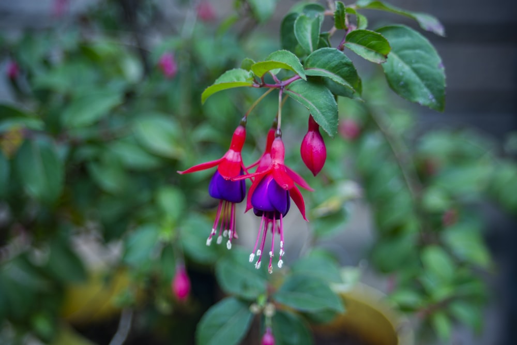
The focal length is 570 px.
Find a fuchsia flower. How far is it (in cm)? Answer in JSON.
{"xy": [273, 197], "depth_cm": 24.3}
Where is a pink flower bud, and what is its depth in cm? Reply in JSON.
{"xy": [313, 148], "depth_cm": 25.6}
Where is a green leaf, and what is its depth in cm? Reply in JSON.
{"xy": [414, 68], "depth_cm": 27.9}
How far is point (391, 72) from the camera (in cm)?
28.1
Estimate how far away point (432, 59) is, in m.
0.277
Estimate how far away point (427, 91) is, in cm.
27.7
